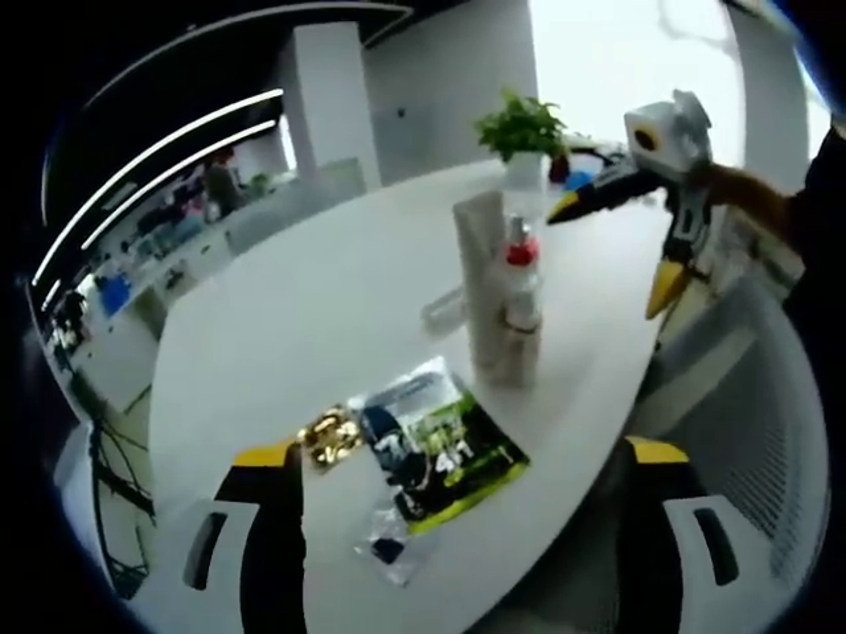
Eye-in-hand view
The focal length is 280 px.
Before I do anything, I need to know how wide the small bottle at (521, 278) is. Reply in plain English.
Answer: Probably around 1.1in.
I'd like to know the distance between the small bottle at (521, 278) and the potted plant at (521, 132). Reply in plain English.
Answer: Close to 33.2in.
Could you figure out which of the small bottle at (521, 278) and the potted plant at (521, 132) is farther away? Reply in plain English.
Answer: the potted plant
